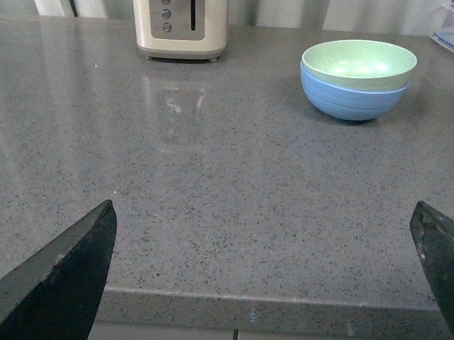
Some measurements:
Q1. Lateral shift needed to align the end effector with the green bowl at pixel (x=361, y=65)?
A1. Maybe 17.4 cm right.

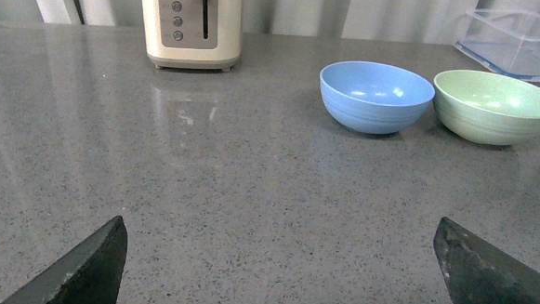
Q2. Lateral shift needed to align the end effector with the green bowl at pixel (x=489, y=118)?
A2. Maybe 25.1 cm right.

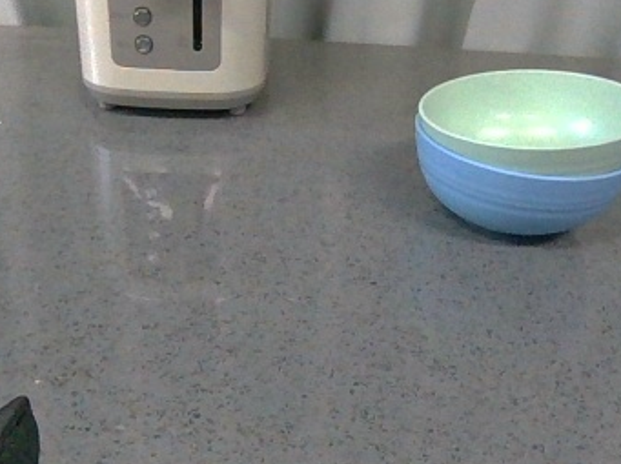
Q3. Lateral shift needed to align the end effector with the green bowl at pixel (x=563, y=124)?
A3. Maybe 18.7 cm right.

